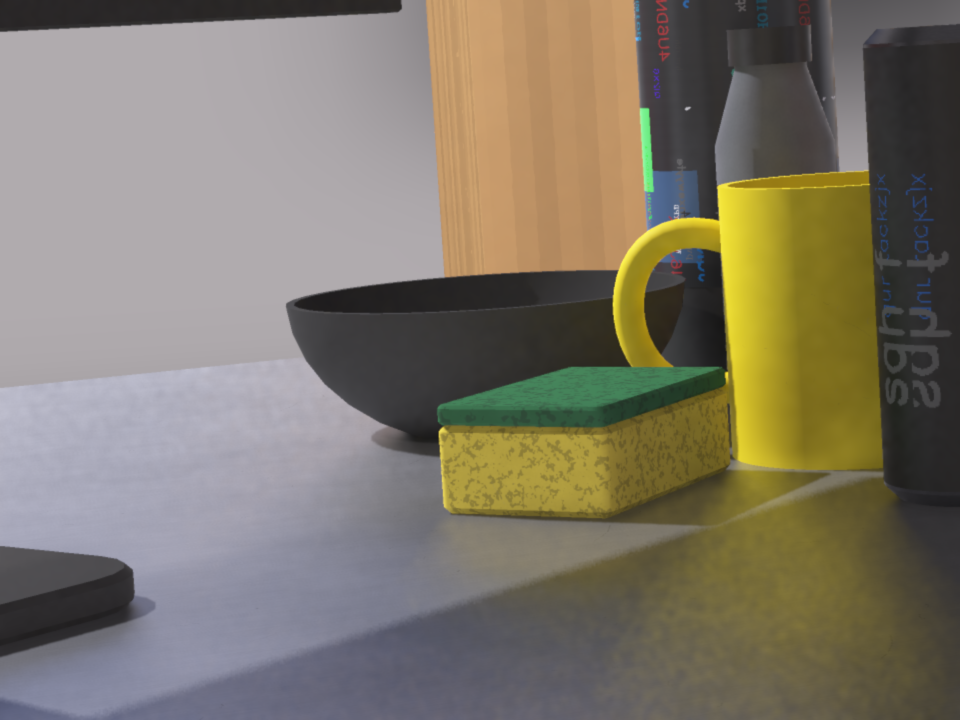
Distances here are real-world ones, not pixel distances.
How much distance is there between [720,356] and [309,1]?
0.844ft

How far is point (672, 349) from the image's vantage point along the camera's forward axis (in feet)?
3.42

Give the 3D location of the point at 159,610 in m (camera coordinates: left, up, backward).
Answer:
(0.081, -0.064, -0.685)

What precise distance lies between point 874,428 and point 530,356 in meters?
0.13

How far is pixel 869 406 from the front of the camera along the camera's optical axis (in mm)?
828

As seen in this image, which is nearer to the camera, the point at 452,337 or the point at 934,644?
the point at 934,644

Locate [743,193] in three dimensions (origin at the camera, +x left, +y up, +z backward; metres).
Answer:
(-0.082, 0.052, -0.840)

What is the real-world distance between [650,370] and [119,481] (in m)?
0.19

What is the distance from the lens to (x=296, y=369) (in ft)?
3.93

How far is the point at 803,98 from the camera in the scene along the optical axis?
96.1 cm

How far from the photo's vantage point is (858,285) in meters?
0.82

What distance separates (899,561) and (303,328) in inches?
12.45

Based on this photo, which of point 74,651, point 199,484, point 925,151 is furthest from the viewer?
point 199,484

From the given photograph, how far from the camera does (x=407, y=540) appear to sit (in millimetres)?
760

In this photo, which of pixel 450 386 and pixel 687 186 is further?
pixel 687 186

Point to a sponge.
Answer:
(583, 441)

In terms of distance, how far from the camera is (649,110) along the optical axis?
1.04 meters

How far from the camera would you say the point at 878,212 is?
2.492 feet
